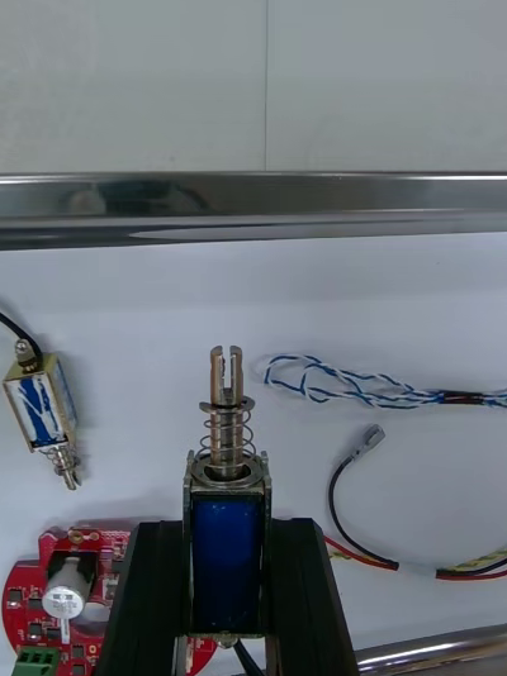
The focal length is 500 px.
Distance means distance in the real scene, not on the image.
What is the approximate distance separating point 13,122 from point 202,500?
12.9 cm

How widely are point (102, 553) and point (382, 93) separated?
0.203m

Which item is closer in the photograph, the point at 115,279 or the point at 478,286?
the point at 115,279

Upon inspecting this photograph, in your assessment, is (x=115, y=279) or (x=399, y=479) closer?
(x=115, y=279)

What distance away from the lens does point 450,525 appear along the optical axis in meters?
0.248

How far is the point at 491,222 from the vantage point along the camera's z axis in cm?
19.3

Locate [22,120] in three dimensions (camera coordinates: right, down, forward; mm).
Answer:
(-73, -68, 147)

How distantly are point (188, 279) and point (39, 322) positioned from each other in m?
0.053

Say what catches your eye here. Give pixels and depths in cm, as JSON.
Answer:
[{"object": "metal tray", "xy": [242, 204], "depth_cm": 14.4}]

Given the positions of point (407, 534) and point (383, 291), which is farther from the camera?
point (407, 534)

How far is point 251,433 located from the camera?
0.668ft

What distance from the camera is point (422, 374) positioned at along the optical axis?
8.40 inches

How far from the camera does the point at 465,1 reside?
0.542 ft

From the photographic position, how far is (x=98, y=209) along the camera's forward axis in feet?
0.440

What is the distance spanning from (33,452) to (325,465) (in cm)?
11.8

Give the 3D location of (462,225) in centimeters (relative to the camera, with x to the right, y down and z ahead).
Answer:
(8.0, -4.3, 19.1)

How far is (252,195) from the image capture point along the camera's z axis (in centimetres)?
14.3

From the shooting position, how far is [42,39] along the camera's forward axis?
141mm
